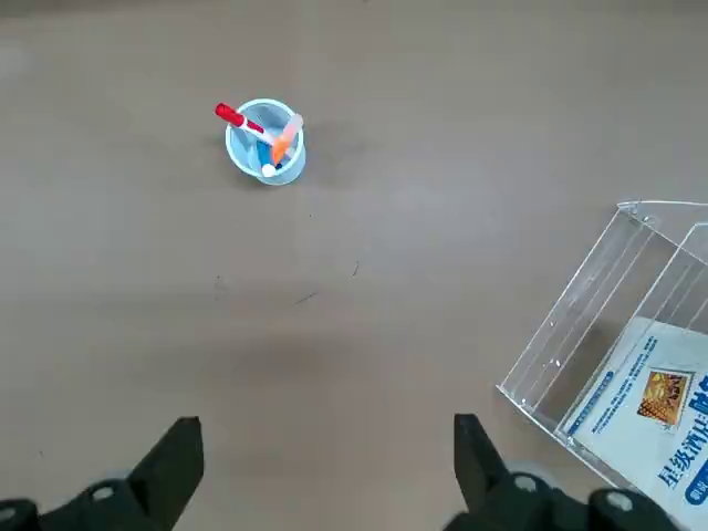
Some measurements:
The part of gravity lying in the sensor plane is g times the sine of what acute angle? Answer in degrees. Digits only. 3
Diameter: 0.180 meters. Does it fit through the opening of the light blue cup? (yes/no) No
